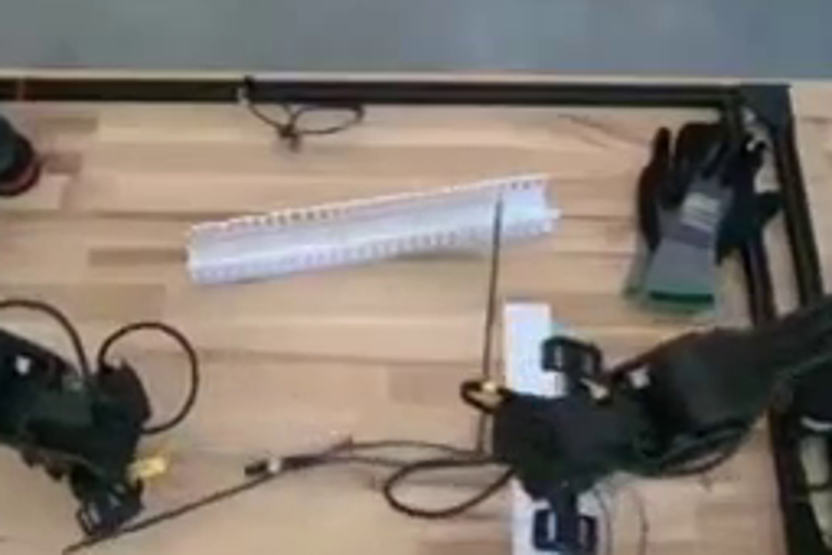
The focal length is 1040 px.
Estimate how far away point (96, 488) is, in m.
0.923
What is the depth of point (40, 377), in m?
0.830
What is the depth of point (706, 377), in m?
0.715
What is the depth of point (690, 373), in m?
0.719
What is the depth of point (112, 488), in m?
0.911
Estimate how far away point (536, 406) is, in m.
0.839
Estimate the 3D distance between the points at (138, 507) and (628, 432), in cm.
42.5
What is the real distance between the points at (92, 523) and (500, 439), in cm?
36.1
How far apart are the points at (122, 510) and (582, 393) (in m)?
0.409
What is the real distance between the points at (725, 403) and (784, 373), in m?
0.043
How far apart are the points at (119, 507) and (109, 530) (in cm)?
2.1
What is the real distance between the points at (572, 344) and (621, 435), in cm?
16.4
